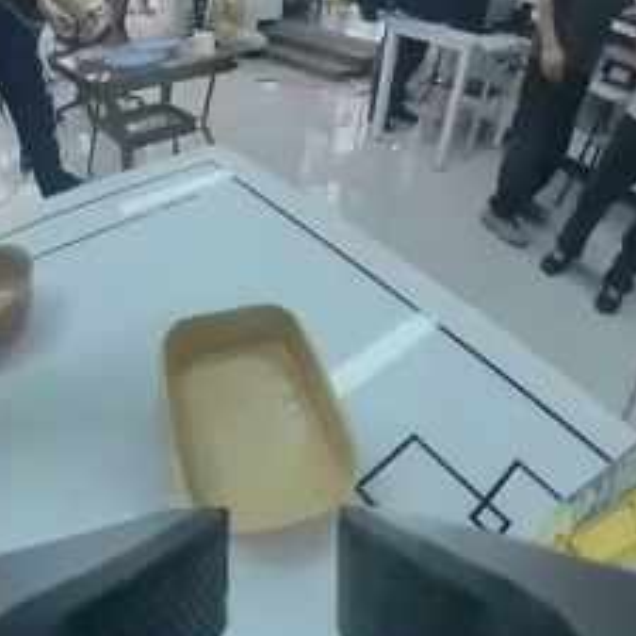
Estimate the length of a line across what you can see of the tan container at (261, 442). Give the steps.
Real span ≈ 16.9 cm
Edges: (227, 311), (281, 528)
Span in the image = √((281 - 227)² + (528 - 311)²) = 224 px
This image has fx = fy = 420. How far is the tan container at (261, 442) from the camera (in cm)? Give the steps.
Depth = focal length × real span / span in the image = 420 × 16.9 / 224 = 31.7 cm
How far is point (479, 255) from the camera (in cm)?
179.1
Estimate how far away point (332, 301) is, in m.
0.414
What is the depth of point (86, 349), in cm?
36.1
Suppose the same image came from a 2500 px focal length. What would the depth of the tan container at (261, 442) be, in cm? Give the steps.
Depth = focal length × real span / span in the image = 2500 × 16.9 / 224 = 188.6 cm
